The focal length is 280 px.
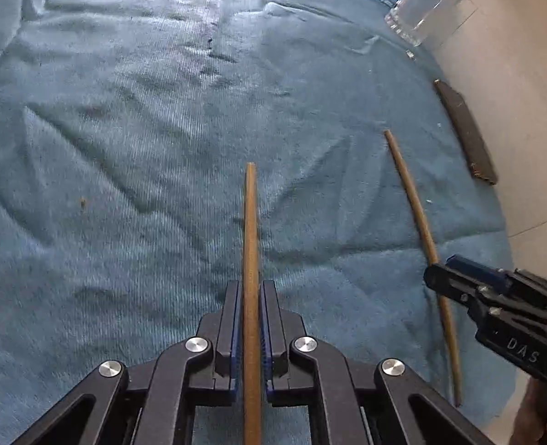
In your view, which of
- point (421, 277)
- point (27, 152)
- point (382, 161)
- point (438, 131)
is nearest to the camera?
point (27, 152)

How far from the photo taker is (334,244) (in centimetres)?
16.0

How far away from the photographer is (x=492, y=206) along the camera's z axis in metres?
0.29

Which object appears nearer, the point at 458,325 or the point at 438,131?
the point at 458,325

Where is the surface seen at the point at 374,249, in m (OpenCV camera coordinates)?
(0.065, 0.018, 0.173)

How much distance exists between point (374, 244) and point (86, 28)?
0.851 ft

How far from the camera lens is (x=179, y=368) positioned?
0.07 metres

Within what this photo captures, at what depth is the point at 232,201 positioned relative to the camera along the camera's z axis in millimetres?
143

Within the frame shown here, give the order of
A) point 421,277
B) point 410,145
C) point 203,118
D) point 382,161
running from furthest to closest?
point 410,145
point 382,161
point 421,277
point 203,118

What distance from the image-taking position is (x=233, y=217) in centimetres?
14.0

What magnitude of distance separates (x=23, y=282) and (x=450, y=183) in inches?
13.49

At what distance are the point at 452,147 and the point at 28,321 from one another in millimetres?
401

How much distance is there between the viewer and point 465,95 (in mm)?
444

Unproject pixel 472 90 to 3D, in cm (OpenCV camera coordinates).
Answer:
(41.7, -26.3, 42.4)

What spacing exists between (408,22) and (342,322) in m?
0.48

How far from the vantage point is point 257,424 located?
9.8 centimetres

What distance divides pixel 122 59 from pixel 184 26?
0.06 meters

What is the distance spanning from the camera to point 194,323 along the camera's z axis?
0.12 m

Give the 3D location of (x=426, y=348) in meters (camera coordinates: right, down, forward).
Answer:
(0.112, 0.090, 0.166)

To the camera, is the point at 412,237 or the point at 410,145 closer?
the point at 412,237

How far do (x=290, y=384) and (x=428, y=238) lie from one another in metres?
0.17

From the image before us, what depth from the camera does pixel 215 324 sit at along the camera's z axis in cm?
9.1

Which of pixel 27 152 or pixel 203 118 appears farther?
pixel 203 118
